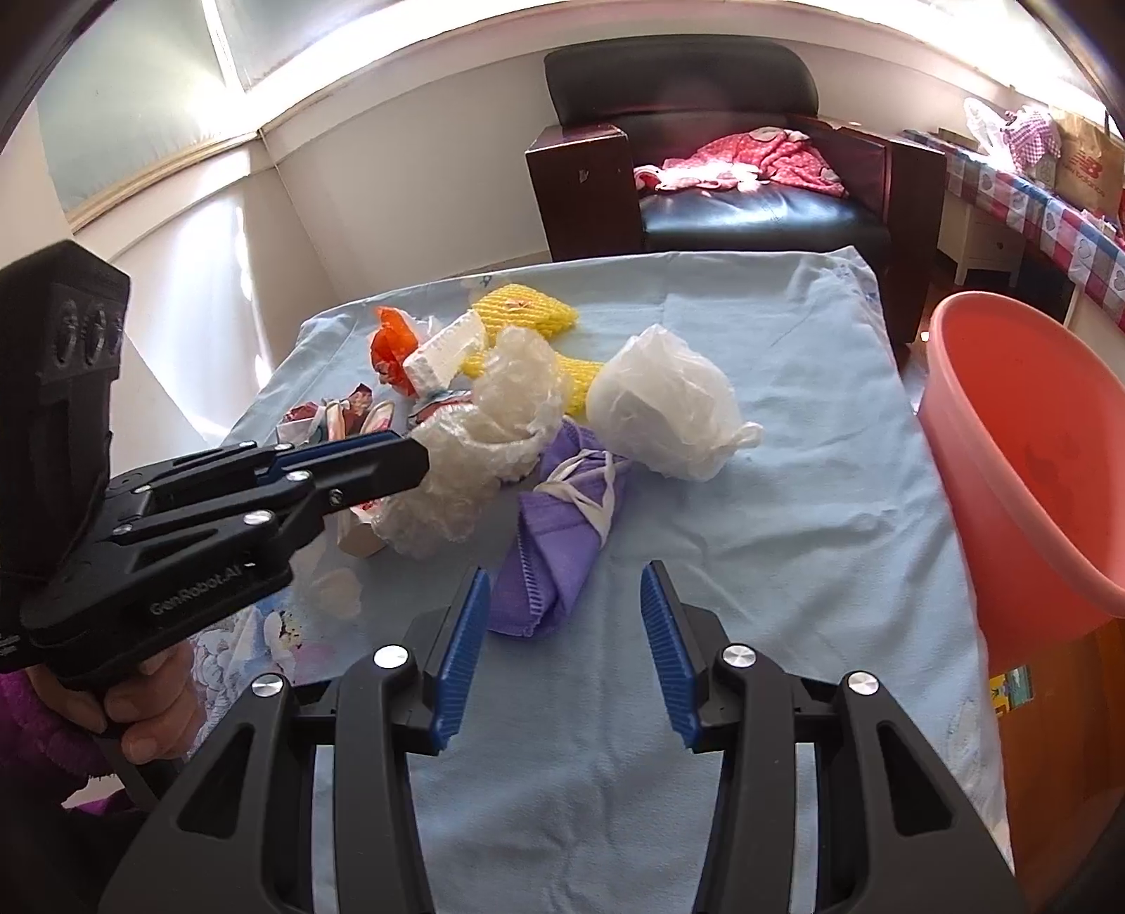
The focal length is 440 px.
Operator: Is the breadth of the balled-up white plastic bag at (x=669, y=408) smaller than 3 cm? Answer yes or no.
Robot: no
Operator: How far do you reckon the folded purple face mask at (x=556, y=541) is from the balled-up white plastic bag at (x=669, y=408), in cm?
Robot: 6.3
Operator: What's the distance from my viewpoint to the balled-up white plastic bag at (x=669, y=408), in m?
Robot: 0.155
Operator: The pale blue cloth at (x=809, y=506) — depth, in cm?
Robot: 16.0
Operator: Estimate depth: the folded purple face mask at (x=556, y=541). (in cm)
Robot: 15.3
